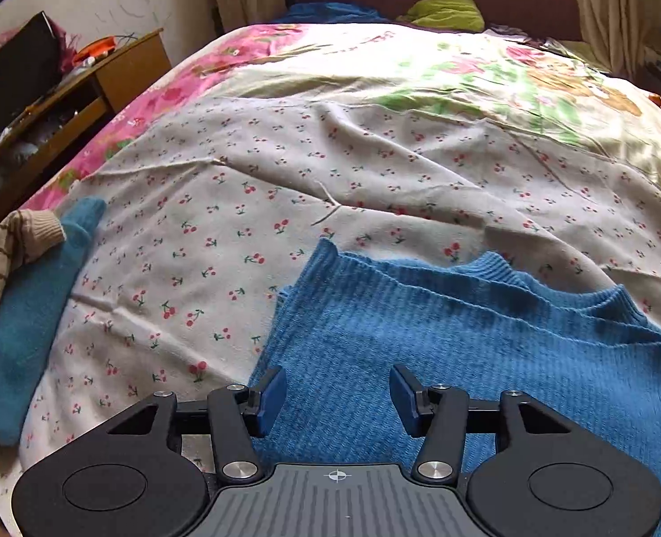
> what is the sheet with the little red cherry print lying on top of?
the flowery bedspread
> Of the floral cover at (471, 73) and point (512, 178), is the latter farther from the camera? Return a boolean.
False
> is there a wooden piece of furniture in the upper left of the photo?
yes, there's a brown wooden one in the upper left.
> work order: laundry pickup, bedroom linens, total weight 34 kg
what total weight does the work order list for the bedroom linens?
34 kg
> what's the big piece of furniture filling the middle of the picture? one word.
bed
